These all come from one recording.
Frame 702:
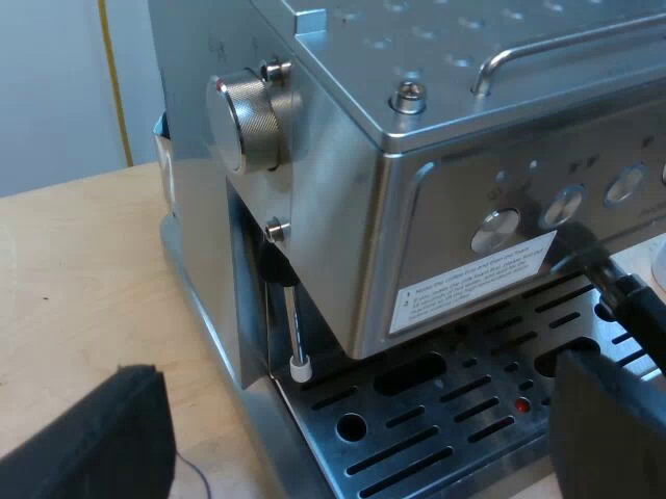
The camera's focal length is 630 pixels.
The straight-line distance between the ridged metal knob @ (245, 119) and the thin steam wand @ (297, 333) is 16.7 centimeters.
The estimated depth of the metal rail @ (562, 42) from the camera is 19.0 centimeters.
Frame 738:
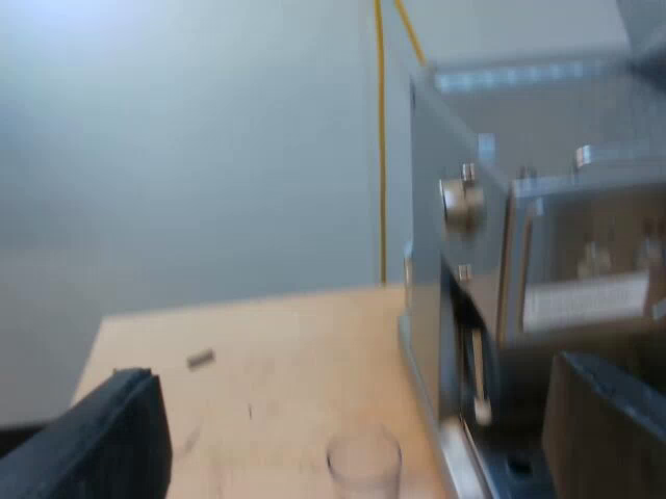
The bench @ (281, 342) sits 74.2 centimeters from the camera.
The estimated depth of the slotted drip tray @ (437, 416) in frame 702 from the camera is 41.0 centimeters.
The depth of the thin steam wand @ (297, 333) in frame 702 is 36.4 centimeters.
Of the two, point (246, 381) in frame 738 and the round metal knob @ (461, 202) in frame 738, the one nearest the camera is the round metal knob @ (461, 202) in frame 738.
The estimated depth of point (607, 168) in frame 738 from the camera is 32.7 centimeters.
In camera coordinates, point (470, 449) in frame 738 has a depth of 51.0 centimeters.
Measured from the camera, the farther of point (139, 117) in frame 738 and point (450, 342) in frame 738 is point (139, 117) in frame 738.
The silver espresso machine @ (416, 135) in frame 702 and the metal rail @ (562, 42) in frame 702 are 6.1 centimeters apart.
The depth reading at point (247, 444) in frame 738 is 60.5 centimeters.
